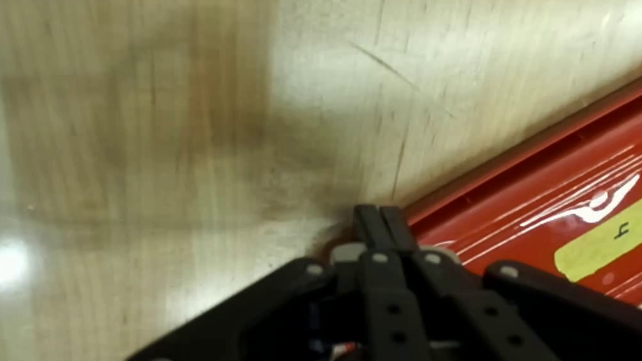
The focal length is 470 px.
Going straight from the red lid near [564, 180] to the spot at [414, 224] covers 2.5 in.
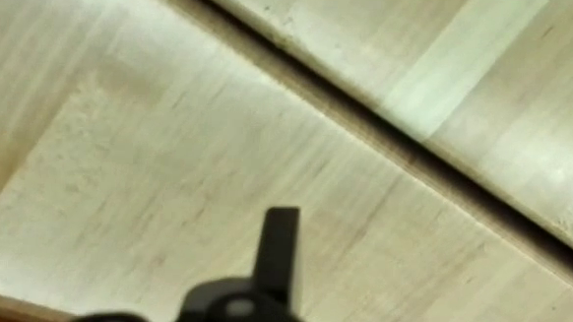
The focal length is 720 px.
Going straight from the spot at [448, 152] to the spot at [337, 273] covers 2.9 in.
